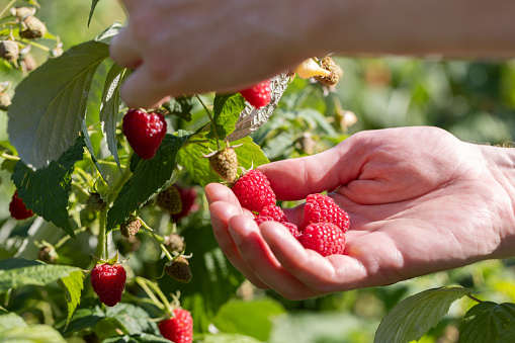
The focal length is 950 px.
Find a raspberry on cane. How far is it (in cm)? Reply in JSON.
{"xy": [144, 132], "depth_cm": 40.2}
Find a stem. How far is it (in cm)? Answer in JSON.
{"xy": [210, 120], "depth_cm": 41.7}
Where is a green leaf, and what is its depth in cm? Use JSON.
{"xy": [54, 103], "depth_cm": 40.3}
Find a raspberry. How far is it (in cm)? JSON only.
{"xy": [324, 211], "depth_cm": 45.7}
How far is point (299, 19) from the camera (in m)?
0.332
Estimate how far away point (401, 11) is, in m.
0.330
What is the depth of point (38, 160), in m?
0.392
